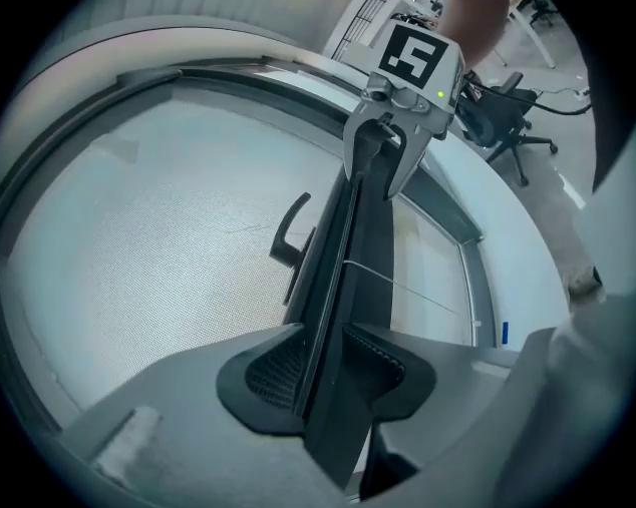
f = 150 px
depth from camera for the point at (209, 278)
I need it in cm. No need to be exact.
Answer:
17 cm
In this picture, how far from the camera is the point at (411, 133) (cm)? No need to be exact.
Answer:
12 cm
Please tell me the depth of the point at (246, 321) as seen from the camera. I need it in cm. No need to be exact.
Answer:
17 cm
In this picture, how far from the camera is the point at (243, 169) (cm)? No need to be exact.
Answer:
25 cm
